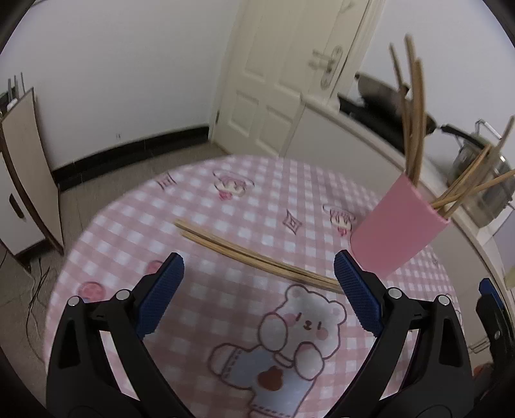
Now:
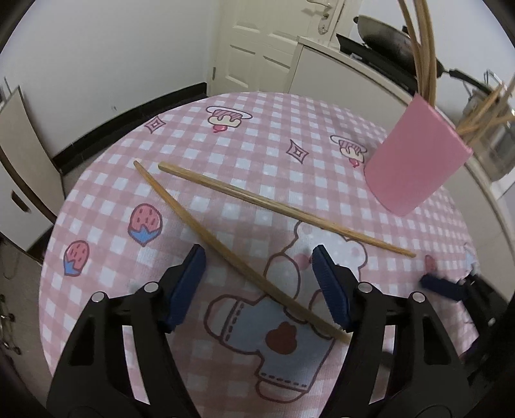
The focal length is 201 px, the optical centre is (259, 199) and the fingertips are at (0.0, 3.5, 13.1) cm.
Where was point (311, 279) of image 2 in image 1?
[297, 333]
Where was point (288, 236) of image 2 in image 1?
[279, 298]
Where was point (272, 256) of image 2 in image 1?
[266, 314]
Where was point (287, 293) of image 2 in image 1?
[277, 343]
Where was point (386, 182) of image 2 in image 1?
[369, 251]
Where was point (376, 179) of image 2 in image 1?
[361, 246]
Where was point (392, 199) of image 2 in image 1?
[374, 265]
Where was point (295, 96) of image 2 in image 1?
[294, 163]
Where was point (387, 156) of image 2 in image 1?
[374, 225]
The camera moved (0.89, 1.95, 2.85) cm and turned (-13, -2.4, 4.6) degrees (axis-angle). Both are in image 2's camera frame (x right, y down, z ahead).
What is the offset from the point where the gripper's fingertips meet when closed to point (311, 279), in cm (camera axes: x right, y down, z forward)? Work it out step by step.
Match in image 1: (297, 333)
Lens distortion: too large to triangulate
Depth by eye: about 12.4 cm
Right of the camera: about 3.5 cm
Down from the camera: about 5.4 cm
From the fingertips = (right, down, depth) - fingertips = (3.5, 5.4, 12.4) - (0.0, 3.5, 13.1) = (3.5, 1.9, -0.7) cm
Would the fingertips close on that exact spot? maybe
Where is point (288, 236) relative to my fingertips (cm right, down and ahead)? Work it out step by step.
Match in image 1: (279, 298)
Lens distortion: small
With the camera's turn undone = (279, 298) rotated by (13, 2.4, -4.6) degrees = (291, 245)
Parallax in y = 245 - 236 = 9 px, too small to triangulate
Depth by eye: about 14.0 cm
Right of the camera = (x - centre x) * depth / focal length = (288 - 259) * 14.0 / 201 = 2.0 cm
Down from the camera = (y - centre y) * depth / focal length = (236 - 199) * 14.0 / 201 = 2.6 cm
From the fingertips = (right, down, depth) - fingertips = (2.0, 2.6, 14.0) - (0.0, 3.5, 13.1) = (2.0, -0.9, 0.9) cm
Would the fingertips close on that exact spot? maybe
